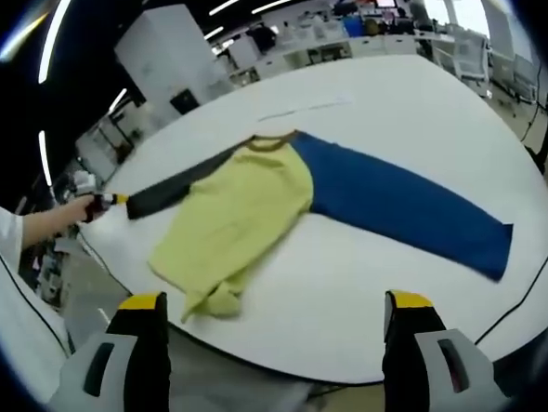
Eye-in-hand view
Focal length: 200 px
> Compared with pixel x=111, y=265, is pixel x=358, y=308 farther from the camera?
No.
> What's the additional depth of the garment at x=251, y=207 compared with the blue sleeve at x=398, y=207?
Close to 10.3cm.
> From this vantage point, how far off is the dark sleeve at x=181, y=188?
Roughly 48.2cm from the viewpoint.
